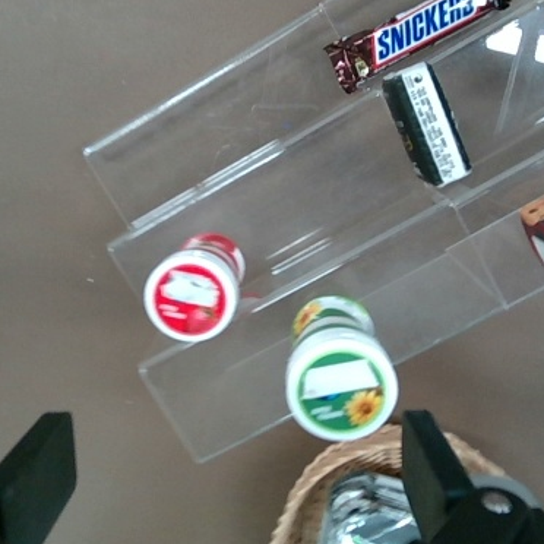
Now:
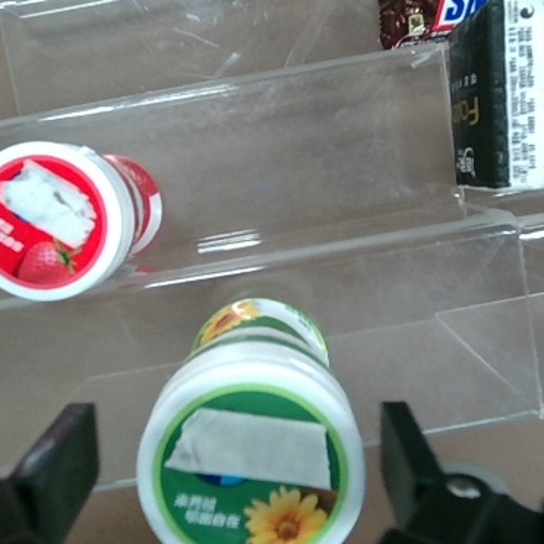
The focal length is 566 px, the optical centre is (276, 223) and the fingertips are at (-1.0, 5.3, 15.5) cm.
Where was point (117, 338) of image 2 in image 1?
[248, 344]
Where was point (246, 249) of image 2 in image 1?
[302, 263]
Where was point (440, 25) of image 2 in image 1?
[378, 64]
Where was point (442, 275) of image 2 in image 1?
[419, 248]
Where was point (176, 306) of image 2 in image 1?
[274, 315]
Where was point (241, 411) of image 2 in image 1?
[327, 365]
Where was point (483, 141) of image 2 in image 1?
[419, 159]
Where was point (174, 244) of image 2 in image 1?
[257, 273]
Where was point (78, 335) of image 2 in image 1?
[227, 349]
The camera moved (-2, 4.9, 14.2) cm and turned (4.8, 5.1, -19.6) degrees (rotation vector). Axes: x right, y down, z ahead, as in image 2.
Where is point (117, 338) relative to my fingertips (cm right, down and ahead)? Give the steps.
Same point in image 1: (248, 344)
Lens distortion: small
Without the rotation = (248, 344) rotated by (-4.8, -5.1, 19.6) degrees = (148, 370)
Shift in y = 370 - 338 = 32 px
Pixels from centre = 370 - 223 = 147 px
Depth = (focal length × move down - pixels from centre × move ahead) / shift = (566 × 4.9 - 147 × 14.2) / 32 = (2773.4 - 2087.4) / 32 = 686 / 32 = 21.4 cm
Right of the camera = (x - centre x) × depth / focal length = (117 - 276) × 21.4 / 566 = -6.0 cm
Down from the camera = (y - centre y) × depth / focal length = (338 - 223) × 21.4 / 566 = 4.3 cm
From the fingertips = (right, down, depth) - fingertips = (-6.0, 4.3, 21.4) - (-1.0, 5.3, 15.5) = (-5.0, -1.0, 5.9) cm
Would the fingertips close on that exact spot? no
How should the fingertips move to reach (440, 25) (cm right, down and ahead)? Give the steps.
Same point in image 1: (378, 64)
Lens distortion: small
Without the rotation = (378, 64) rotated by (-4.8, -5.1, 19.6) degrees = (364, 149)
Shift in y = 149 - 25 = 124 px
Pixels from centre = 149 - 223 = -74 px
Depth = (focal length × move down - pixels from centre × move ahead) / shift = (566 × 4.9 - (-74) × 14.2) / 124 = (2773.4 - (-1050.8)) / 124 = 3824.2 / 124 = 30.8 cm
Right of the camera = (x - centre x) × depth / focal length = (440 - 276) × 30.8 / 566 = 8.9 cm
Down from the camera = (y - centre y) × depth / focal length = (25 - 223) × 30.8 / 566 = -10.8 cm
From the fingertips = (right, down, depth) - fingertips = (8.9, -10.8, 30.8) - (-1.0, 5.3, 15.5) = (9.9, -16.1, 15.3) cm
Would the fingertips close on that exact spot? no
